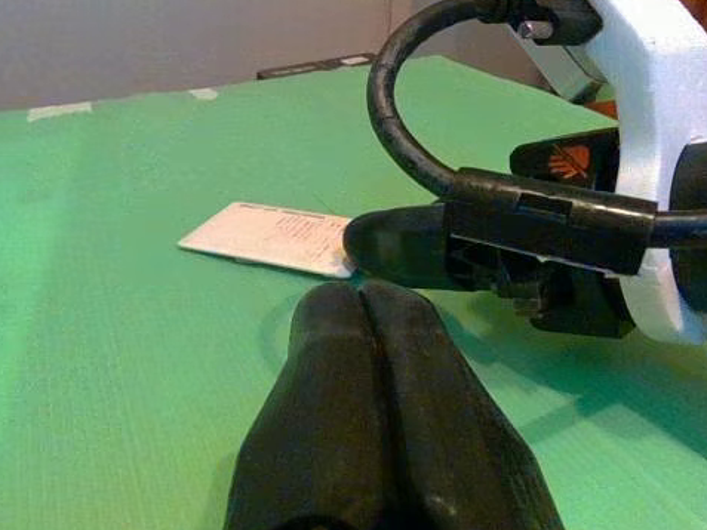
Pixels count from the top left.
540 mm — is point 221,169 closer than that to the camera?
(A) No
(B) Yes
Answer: B
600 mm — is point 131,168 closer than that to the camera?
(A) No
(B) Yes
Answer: B
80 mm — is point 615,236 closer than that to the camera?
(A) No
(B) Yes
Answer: A
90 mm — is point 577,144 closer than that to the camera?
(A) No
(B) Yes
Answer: A
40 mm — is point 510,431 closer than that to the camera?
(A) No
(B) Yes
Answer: A
